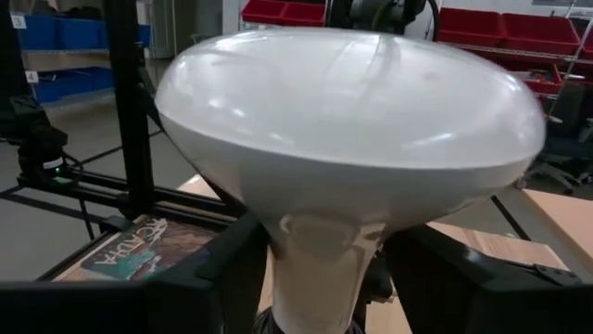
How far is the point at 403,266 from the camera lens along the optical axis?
8.9cm

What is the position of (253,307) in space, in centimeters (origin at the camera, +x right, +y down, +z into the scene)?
(-1.3, 3.9, 8.3)

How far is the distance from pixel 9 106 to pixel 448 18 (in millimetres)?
3120

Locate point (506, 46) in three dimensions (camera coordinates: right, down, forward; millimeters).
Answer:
(1804, -1055, 2589)

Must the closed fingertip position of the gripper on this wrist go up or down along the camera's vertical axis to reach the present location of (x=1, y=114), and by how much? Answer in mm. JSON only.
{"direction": "up", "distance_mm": 114}

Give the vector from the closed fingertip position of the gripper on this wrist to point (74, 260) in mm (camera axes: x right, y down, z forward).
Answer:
(-331, 112, 316)

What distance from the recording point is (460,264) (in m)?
0.07

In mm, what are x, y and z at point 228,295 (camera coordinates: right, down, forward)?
(-15, 26, 62)

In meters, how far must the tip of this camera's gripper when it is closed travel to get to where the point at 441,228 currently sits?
0.58

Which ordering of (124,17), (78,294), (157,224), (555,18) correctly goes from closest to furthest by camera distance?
1. (78,294)
2. (124,17)
3. (157,224)
4. (555,18)

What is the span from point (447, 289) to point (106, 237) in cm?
53.7

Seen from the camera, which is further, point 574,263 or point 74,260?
point 574,263

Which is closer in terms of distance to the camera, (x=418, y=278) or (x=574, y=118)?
(x=418, y=278)

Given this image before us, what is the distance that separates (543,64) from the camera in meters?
2.61

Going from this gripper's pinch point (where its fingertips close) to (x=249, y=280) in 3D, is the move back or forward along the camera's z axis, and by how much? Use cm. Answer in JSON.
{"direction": "back", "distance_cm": 3.1}

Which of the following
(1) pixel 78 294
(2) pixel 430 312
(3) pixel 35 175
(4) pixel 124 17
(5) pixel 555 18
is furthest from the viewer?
(5) pixel 555 18

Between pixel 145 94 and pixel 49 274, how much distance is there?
0.906ft

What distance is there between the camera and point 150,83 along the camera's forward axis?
0.46 meters

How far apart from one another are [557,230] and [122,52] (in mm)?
866

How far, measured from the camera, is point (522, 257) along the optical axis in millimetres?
532

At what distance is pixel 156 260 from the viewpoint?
0.43 meters

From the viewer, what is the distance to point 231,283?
0.208 feet

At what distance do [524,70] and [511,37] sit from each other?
0.32 meters

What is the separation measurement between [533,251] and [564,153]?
301.5cm

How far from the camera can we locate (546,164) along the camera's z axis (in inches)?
112.81

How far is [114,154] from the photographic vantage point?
8.349ft

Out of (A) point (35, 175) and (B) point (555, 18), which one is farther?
(B) point (555, 18)
